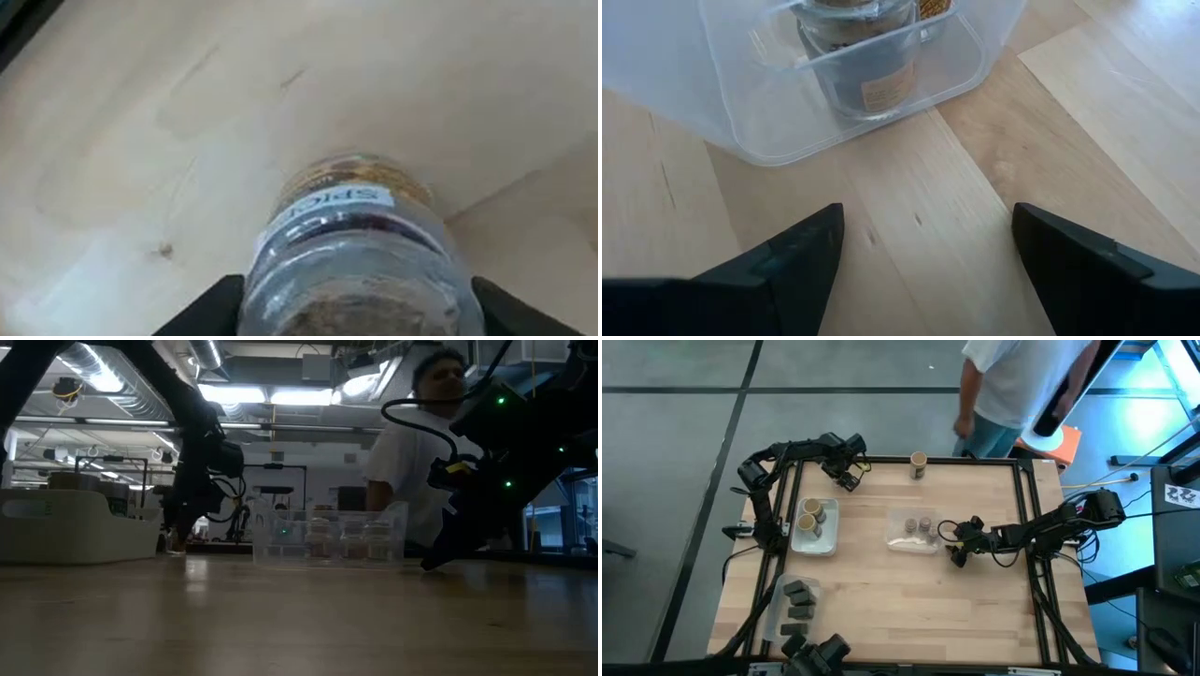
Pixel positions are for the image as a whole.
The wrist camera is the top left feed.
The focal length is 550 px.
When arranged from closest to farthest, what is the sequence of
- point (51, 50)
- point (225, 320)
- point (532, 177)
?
point (225, 320) < point (532, 177) < point (51, 50)

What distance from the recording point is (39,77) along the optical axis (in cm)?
14.9

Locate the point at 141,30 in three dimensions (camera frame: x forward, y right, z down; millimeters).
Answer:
(137, -39, -34)

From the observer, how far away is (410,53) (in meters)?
0.12

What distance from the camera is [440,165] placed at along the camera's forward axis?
0.416 feet

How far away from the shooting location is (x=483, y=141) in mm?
123

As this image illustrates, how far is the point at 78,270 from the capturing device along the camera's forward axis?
0.542ft

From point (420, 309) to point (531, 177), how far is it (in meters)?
0.06

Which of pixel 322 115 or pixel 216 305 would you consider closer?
pixel 216 305

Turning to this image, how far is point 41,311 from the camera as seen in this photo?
0.17 metres

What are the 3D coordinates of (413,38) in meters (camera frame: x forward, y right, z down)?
(0.121, 0.024, -0.028)

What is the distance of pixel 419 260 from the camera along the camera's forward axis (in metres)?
0.08

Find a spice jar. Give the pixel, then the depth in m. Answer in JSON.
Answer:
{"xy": [361, 327], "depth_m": 0.075}

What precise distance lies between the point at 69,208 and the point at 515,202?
122 mm

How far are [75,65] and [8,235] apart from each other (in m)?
0.06

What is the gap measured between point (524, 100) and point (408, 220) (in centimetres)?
4.5

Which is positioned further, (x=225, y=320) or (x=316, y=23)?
(x=316, y=23)

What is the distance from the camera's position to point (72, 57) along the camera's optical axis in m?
0.14
